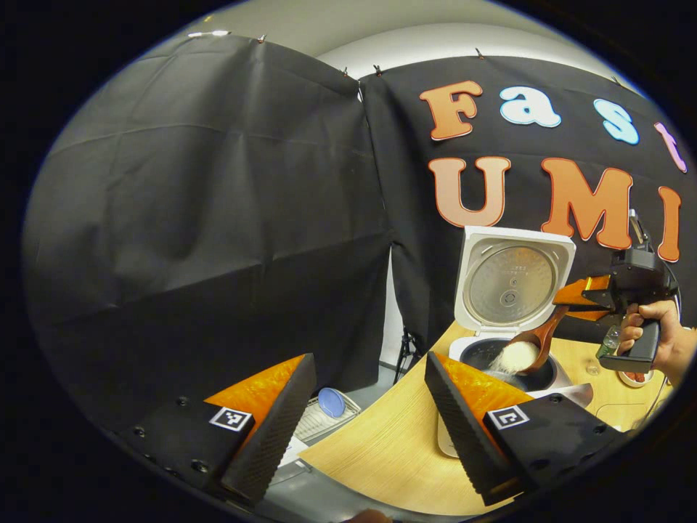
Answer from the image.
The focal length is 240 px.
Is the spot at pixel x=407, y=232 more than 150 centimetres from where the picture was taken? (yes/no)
no

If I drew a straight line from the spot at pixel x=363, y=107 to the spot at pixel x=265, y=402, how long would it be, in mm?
about 1368 millimetres

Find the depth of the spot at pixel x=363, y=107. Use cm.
about 99 centimetres

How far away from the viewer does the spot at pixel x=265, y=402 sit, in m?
about 0.08 metres

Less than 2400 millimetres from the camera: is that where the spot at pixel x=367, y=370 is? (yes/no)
yes

